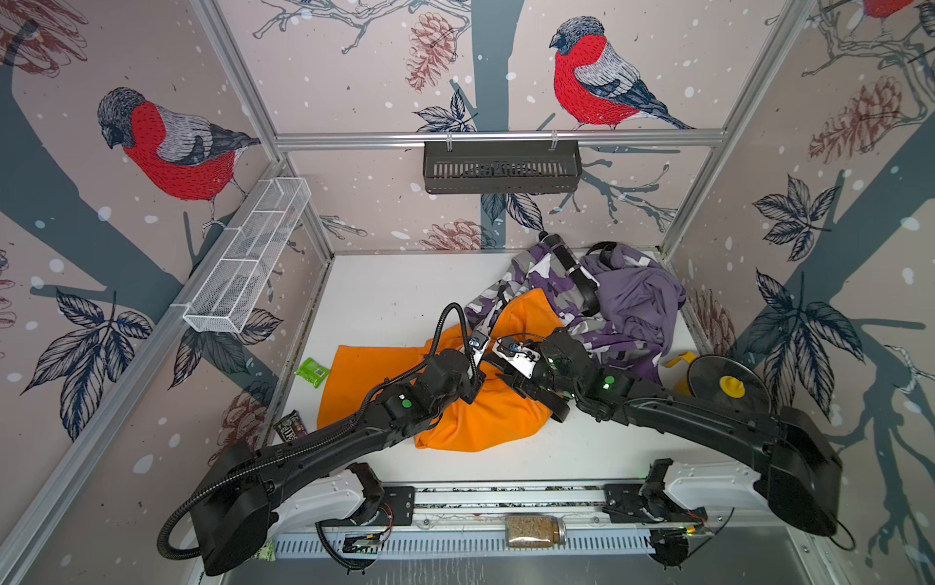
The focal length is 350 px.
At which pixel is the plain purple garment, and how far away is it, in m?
(641, 301), 1.013 m
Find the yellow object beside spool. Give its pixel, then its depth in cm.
(688, 357), 84.9 cm
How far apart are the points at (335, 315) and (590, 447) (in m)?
0.788
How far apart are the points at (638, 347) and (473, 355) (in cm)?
49.6
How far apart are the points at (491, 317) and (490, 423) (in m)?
0.288
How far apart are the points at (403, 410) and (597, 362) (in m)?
0.593
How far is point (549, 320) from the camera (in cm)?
96.2
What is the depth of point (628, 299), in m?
1.017
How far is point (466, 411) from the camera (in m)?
0.790
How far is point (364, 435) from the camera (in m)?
0.510
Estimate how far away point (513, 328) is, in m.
0.950
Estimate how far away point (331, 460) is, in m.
0.475
